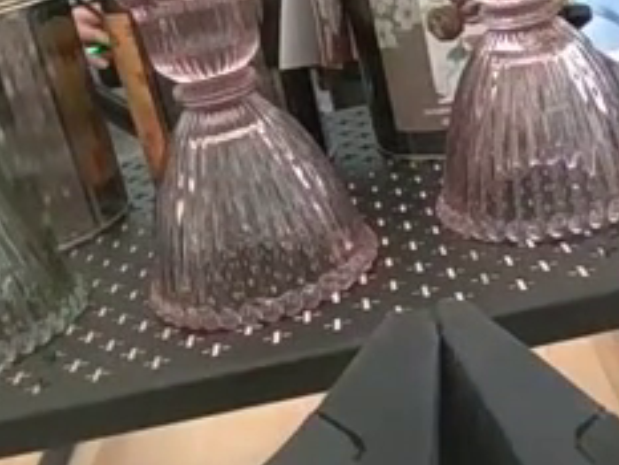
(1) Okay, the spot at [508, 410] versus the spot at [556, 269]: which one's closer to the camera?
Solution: the spot at [508, 410]
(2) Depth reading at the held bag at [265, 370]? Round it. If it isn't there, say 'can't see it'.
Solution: can't see it
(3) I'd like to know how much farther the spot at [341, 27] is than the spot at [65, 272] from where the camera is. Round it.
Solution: ~5 centimeters
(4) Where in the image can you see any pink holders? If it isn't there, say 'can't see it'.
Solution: [219, 144]
